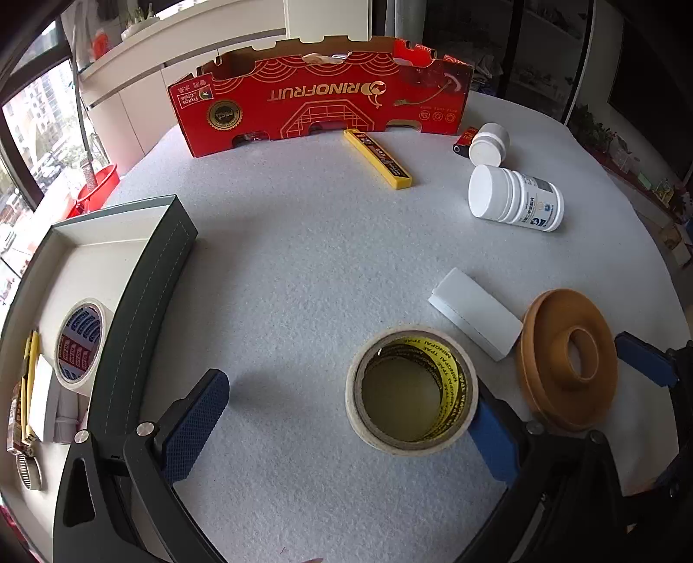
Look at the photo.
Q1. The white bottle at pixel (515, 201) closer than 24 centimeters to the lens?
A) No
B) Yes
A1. B

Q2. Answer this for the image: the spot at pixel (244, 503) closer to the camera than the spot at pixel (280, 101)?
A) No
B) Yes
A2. B

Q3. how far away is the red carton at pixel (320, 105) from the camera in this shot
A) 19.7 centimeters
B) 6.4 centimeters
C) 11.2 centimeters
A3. A

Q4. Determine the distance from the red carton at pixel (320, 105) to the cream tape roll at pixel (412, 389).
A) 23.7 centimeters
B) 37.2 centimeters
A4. A

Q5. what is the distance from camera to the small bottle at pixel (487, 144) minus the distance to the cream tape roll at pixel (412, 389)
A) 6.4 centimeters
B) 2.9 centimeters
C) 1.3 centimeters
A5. A

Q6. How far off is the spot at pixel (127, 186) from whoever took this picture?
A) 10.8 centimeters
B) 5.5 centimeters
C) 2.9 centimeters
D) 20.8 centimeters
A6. D

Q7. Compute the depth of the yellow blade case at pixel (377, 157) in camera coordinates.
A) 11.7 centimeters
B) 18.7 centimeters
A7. B

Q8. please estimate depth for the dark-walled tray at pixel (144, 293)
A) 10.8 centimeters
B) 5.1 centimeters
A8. A

